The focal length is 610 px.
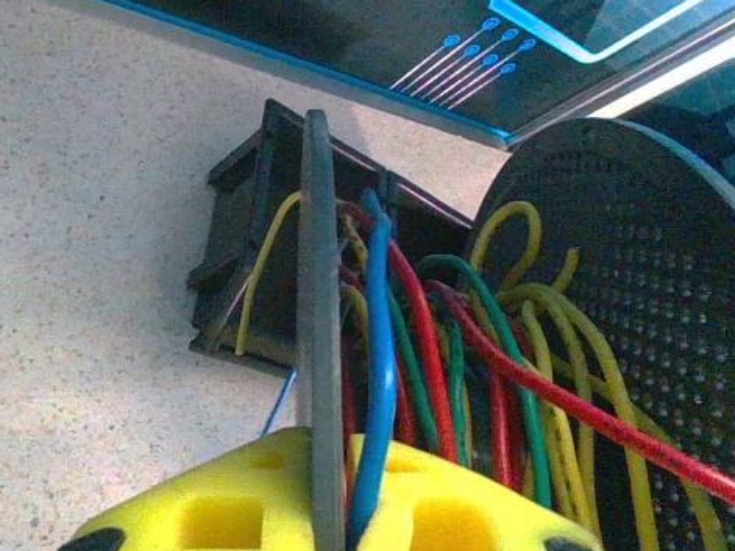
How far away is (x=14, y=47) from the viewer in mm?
384

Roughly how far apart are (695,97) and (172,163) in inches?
25.51

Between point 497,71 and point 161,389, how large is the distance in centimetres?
54.6

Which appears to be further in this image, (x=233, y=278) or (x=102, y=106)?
(x=102, y=106)

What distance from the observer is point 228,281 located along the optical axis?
394mm

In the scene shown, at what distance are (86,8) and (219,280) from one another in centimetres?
24.2

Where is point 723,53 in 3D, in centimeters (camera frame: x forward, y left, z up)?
(72.9, -41.9, 26.2)

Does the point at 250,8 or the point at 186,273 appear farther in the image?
the point at 250,8

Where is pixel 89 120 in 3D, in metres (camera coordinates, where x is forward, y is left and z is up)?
(0.408, 0.195, 0.108)

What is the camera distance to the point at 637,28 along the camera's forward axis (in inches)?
27.82

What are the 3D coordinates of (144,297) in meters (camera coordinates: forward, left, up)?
(0.395, 0.148, -0.015)

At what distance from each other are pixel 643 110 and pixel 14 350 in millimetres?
775

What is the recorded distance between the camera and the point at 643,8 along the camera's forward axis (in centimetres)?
67.2

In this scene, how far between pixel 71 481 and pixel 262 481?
31.0 centimetres

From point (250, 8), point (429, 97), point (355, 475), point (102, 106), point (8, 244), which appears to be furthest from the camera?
point (429, 97)

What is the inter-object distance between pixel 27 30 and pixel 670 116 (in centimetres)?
72.8

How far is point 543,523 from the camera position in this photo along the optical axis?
0.07 m

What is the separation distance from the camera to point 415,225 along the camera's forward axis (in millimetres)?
553

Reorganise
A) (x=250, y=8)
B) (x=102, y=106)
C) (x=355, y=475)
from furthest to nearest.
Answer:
1. (x=250, y=8)
2. (x=102, y=106)
3. (x=355, y=475)

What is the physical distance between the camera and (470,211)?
0.72m

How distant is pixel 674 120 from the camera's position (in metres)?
0.78

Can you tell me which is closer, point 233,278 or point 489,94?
point 233,278

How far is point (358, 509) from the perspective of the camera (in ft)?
0.23
